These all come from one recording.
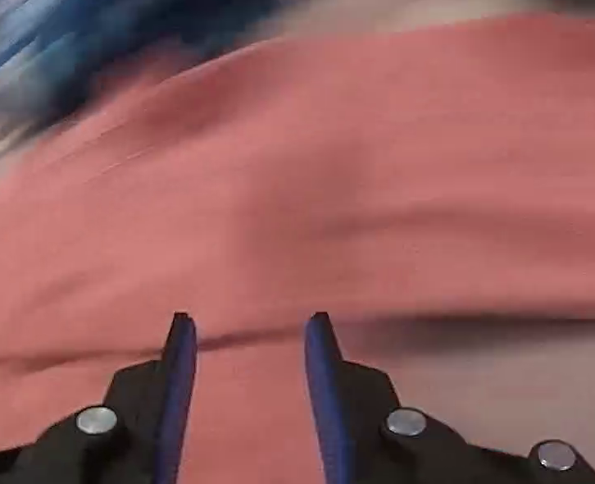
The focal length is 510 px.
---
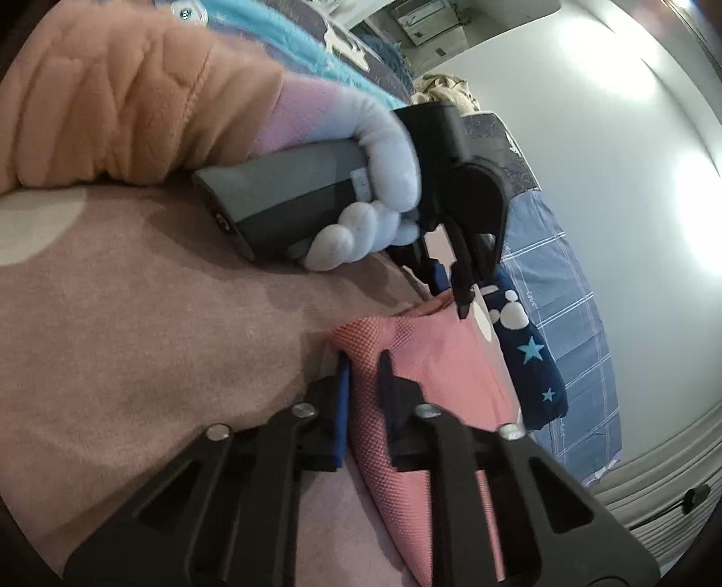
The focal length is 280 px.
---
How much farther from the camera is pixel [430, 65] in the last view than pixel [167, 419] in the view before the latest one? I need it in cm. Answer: 238.0 centimetres.
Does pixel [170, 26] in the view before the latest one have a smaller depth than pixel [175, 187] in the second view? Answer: No.
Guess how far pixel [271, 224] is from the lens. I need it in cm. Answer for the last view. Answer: 9.4 centimetres.
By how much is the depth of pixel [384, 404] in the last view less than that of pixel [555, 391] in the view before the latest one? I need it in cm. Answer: 3.9 centimetres.
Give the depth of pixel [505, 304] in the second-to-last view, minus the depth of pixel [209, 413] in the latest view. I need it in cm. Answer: 8.3 centimetres.
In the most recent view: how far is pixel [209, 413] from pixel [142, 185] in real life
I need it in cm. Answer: 8.7 centimetres.
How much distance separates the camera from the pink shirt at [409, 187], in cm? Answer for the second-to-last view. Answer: 19.4 centimetres.
